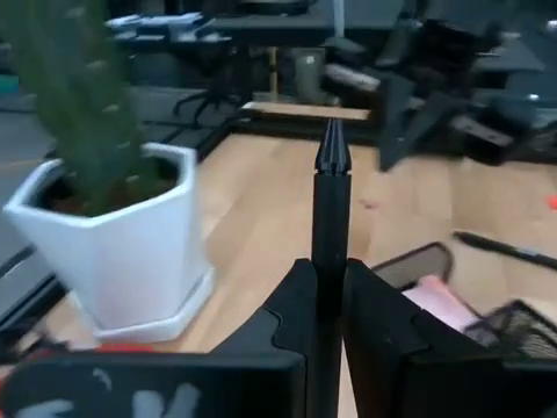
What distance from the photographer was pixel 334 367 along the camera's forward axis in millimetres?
100

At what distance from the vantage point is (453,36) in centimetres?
29.1

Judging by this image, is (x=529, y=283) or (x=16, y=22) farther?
(x=529, y=283)

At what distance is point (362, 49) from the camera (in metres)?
0.327

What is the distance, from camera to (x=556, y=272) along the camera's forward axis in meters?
0.387

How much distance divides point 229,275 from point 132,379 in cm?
37.3

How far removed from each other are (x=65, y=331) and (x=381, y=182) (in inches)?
17.06

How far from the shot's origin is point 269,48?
0.996 meters

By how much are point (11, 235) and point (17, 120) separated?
6.287 feet

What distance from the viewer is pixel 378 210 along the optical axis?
1.618 ft

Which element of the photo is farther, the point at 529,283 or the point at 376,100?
the point at 529,283

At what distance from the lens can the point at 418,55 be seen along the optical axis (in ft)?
1.062

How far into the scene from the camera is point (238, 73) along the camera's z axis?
2.780m

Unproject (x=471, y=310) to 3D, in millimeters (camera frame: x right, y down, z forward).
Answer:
(175, 92, 335)

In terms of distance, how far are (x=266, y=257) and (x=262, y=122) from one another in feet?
1.241

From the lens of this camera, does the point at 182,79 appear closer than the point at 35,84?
No

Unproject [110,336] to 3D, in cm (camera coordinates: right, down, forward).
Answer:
(-14.2, 10.8, 31.7)

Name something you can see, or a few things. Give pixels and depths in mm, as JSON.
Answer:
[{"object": "white hexagonal pot", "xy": [129, 249], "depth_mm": 274}, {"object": "black pen", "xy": [331, 197], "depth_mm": 94}]
